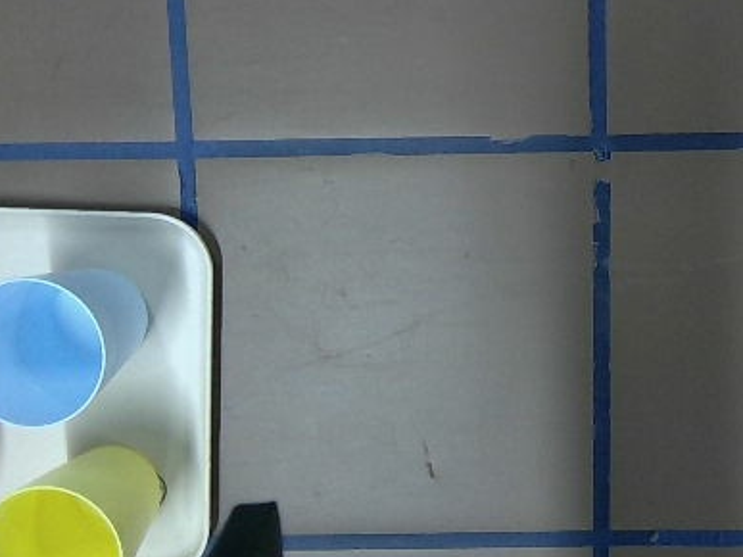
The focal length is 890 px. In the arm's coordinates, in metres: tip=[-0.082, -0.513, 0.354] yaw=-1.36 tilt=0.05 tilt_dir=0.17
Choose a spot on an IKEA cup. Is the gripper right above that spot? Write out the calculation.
IKEA cup: pixel (41, 342)
Going straight down, the gripper lands at: (505, 259)
Offset right in the image ≈ -0.263 m
Offset up in the image ≈ -0.040 m
Image right, in the arm's axes = (cos(yaw), sin(yaw)) = (cos(-1.36), sin(-1.36)) = (0.209, -0.978)
Image up, in the arm's axes = (-sin(yaw), cos(yaw)) = (0.978, 0.209)
Move = offset right · image right + offset up · image up = -0.263 · (0.209, -0.978) + (-0.040) · (0.978, 0.209) = (-0.094, 0.249) m
Target = tip + move = (-0.082, -0.513) + (-0.094, 0.249) = (-0.176, -0.264) m
Length of the move = √((-0.094)² + 0.249²) = 0.266 m
Lined up (within 0.02 m)? 0.266 ≥ 0.02, so no
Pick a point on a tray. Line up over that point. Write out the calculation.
Tray: pixel (152, 410)
Going straight down, the gripper lands at: (505, 259)
Offset right in the image ≈ -0.212 m
Offset up in the image ≈ -0.088 m
Image right, in the arm's axes = (cos(yaw), sin(yaw)) = (cos(-1.36), sin(-1.36)) = (0.209, -0.978)
Image up, in the arm's axes = (-sin(yaw), cos(yaw)) = (0.978, 0.209)
Move = offset right · image right + offset up · image up = -0.212 · (0.209, -0.978) + (-0.088) · (0.978, 0.209) = (-0.130, 0.189) m
Target = tip + move = (-0.082, -0.513) + (-0.130, 0.189) = (-0.212, -0.324) m
Length of the move = √((-0.130)² + 0.189²) = 0.229 m
Lined up before the move (within 0.02 m)? 0.229 ≥ 0.02, so no
